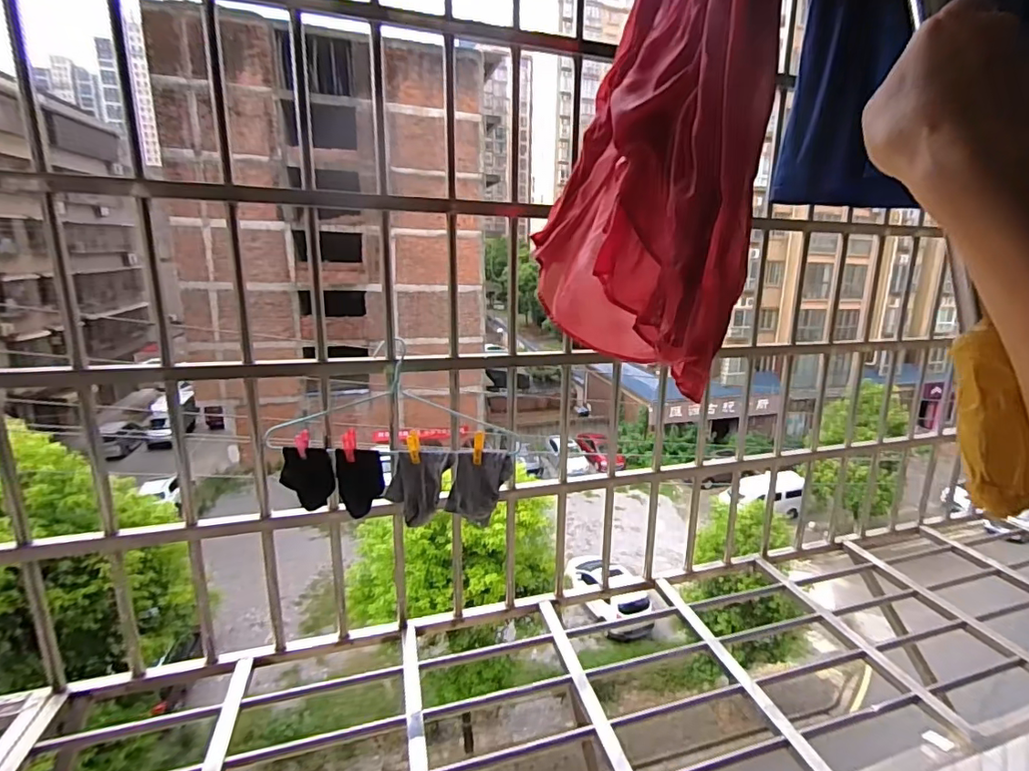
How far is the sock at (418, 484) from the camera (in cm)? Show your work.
Endpoints: (433, 450), (409, 527)
Real size: about 13.7 cm
Size in pixels = sqrt((433 - 409)^2 + (527 - 450)^2) = 81 px
Focal length: about 530 px
Distance from the camera = focal length * real size / size in pixels = 530 * 13.7 / 81 = 89.6 cm
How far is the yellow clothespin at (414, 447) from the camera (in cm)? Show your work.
Endpoints: (412, 429), (415, 464)
Real size: about 5.9 cm
Size in pixels = sqrt((415 - 412)^2 + (464 - 429)^2) = 35 px
Distance from the camera = focal length * real size / size in pixels = 530 * 5.9 / 35 = 89.3 cm
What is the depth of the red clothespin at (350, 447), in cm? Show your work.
Endpoints: (348, 428), (348, 461)
Real size: about 5.6 cm
Size in pixels = 461 - 428 = 33 px
Distance from the camera = focal length * real size / size in pixels = 530 * 5.6 / 33 = 89.9 cm
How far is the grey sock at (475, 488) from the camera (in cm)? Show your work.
Endpoints: (489, 450), (473, 525)
Real size: about 13.0 cm
Size in pixels = sqrt((489 - 473)^2 + (525 - 450)^2) = 77 px
Distance from the camera = focal length * real size / size in pixels = 530 * 13.0 / 77 = 89.5 cm
